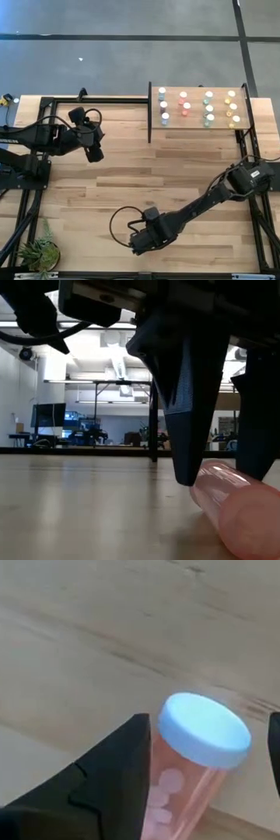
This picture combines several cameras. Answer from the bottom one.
How much jaw opening does the white cap at (204, 730) require, in millimeters? Leave out the unit. Answer: 20
How far into the scene is the pink medicine bottle at (190, 768), counting from the camera, in millimeters? Leave out the unit. Answer: 119
Along its longest axis, how long is the white cap at (204, 730), in millimeters? Leave out the unit. Answer: 28
Where along the depth axis is the white cap at (204, 730), counting from the camera, in millimeters? Leave out the unit. Answer: 110
